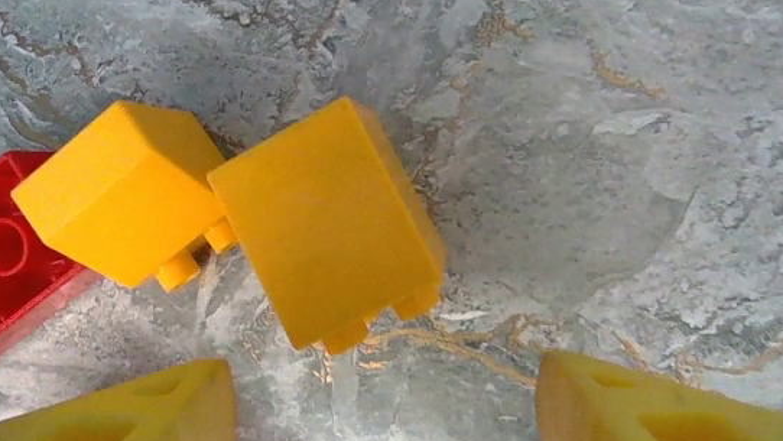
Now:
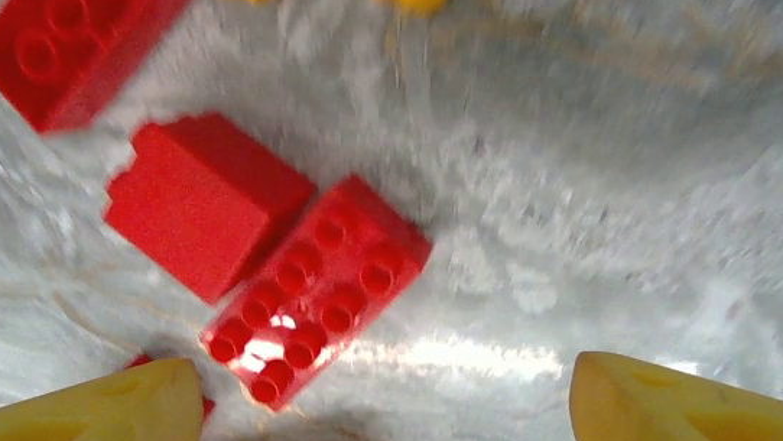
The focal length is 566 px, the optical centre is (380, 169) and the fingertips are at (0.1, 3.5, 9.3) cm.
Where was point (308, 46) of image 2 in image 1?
[228, 332]
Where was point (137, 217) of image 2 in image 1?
out of view
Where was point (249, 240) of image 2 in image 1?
out of view
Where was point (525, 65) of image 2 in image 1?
[460, 381]
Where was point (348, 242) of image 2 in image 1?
out of view
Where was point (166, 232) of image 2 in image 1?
out of view
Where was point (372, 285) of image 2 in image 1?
out of view
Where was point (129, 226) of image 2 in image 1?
out of view
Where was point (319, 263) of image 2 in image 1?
out of view
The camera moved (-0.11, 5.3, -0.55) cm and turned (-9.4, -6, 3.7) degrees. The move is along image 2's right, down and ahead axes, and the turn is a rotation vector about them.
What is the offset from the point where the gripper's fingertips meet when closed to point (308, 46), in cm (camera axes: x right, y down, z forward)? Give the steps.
In image 1: (228, 332)
Lens distortion: small
With the camera's turn undone = (228, 332) rotated by (9.4, 6, -3.7) degrees = (301, 240)
Parallax in y = 240 − 46 = 194 px
Pixels from centre = 240 − 169 = 71 px
Depth = (focal length × move down − pixels from centre × move ahead) / parallax = (566 × 5.3 − 71 × (-0.55)) / 194 = (2999.8 − (-39.05)) / 194 = 3038.85 / 194 = 15.7 cm
Right of the camera = (x − centre x) × depth / focal length = (308 − 380) × 15.7 / 566 = -2.0 cm
Down from the camera = (y − centre y) × depth / focal length = (46 − 169) × 15.7 / 566 = -3.4 cm
From the fingertips = (right, down, depth) − fingertips = (-2.0, -3.4, 15.7) − (0.1, 3.5, 9.3) = (-2.1, -6.9, 6.4) cm
Between the fingers? no
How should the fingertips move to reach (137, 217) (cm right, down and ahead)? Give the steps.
In image 1: out of view, so can't triangulate
Depth by eye ≈ 14.4 cm
Right of the camera = (x − centre x) × depth / focal length = (137 − 380) × 14.4 / 566 = -6.2 cm
Down from the camera = (y − centre y) × depth / focal length = (217 − 169) × 14.4 / 566 = 1.2 cm
From the fingertips = (right, down, depth) − fingertips = (-6.2, 1.2, 14.4) − (0.1, 3.5, 9.3) = (-6.3, -2.3, 5.1) cm
Between the fingers? no
